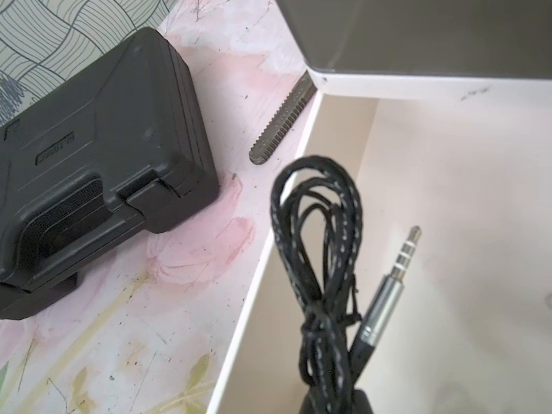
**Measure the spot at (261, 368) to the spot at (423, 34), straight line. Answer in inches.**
Straight-line distance, the spot at (261, 368) to the spot at (423, 34): 4.5 in.

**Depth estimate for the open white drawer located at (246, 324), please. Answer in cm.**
From the viewpoint of this photo, the open white drawer located at (246, 324) is 12.0 cm away.

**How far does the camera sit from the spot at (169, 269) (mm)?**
Seen from the camera, the spot at (169, 269) lies at a depth of 323 mm.

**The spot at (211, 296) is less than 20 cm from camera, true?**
no

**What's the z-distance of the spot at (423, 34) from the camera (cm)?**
Seen from the camera, the spot at (423, 34) lies at a depth of 9.2 cm.

